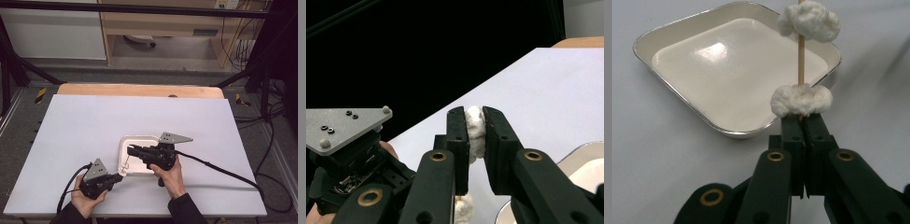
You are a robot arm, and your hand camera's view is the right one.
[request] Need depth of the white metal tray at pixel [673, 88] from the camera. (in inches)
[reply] About 6.0 inches.
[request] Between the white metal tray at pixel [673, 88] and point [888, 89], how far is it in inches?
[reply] About 7.7 inches.
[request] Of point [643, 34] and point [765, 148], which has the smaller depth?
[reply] Point [765, 148].
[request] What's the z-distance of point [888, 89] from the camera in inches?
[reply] About 7.6 inches.
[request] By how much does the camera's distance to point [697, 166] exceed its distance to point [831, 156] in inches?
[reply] About 2.7 inches.
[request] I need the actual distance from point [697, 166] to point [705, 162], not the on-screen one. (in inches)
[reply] About 0.2 inches.
